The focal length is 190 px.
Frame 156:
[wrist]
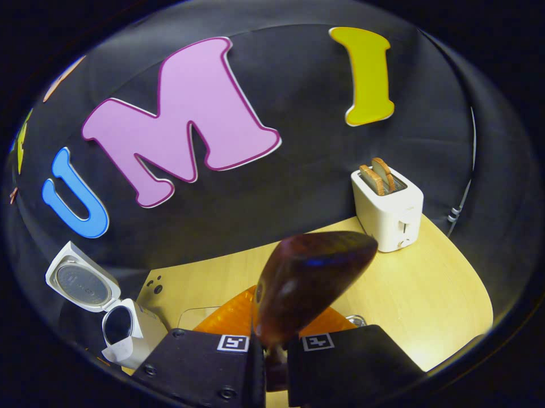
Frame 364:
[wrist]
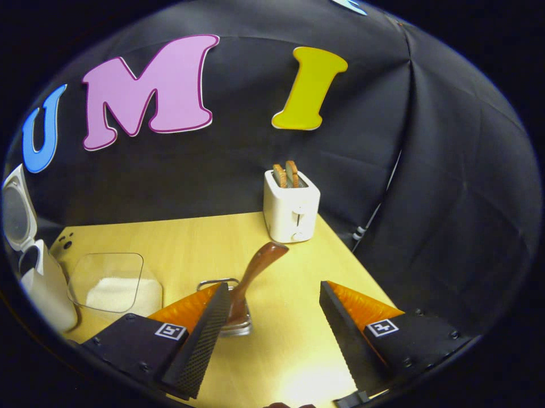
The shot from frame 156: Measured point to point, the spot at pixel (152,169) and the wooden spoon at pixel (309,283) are 0.381 m apart.
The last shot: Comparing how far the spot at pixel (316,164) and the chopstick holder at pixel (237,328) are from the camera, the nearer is the chopstick holder at pixel (237,328).
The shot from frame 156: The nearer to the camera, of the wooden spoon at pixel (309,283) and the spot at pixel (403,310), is the wooden spoon at pixel (309,283).
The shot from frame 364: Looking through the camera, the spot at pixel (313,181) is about 0.613 m away.
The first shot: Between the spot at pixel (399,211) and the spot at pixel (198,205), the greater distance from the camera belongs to the spot at pixel (198,205).
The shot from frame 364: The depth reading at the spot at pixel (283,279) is 0.385 m.
